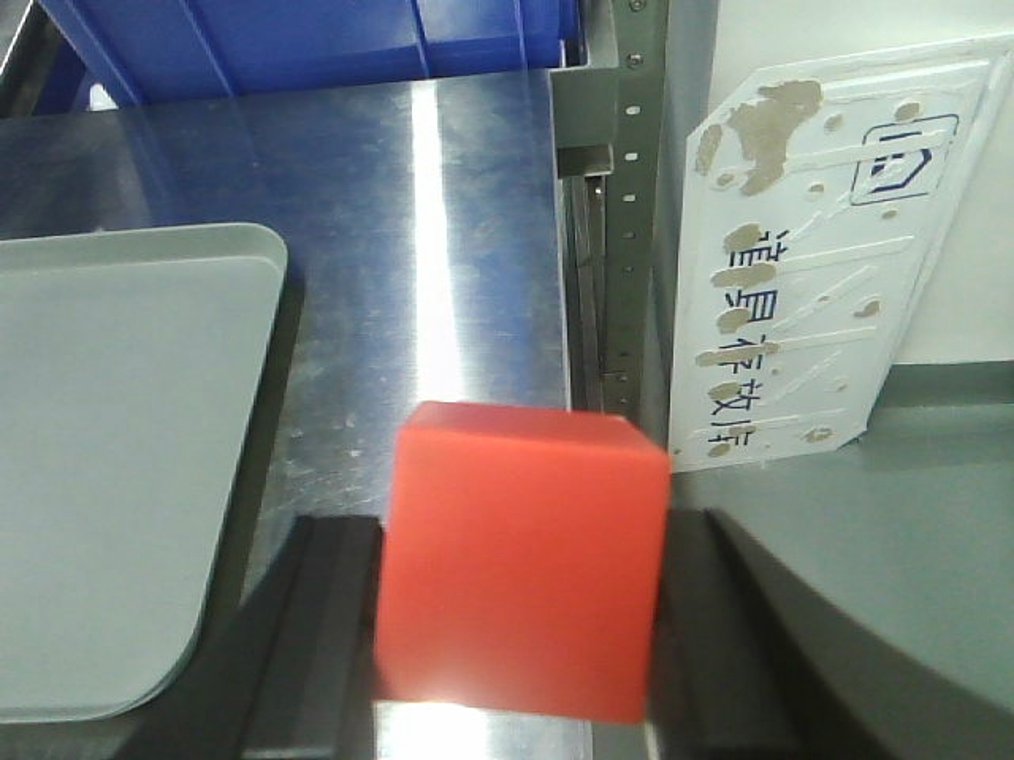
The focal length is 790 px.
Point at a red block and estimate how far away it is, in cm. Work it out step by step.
Location: (523, 550)
Edges: (385, 545), (658, 573)
Size in the image = sqrt((658 - 385)^2 + (573 - 545)^2) = 274 px
Actual size ≈ 3.1 cm
Distance = focal length * actual size / size in the image = 790 * 3.1 / 274 = 8.9 cm
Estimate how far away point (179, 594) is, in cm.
29.7
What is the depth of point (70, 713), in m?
0.264
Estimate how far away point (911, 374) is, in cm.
111.2
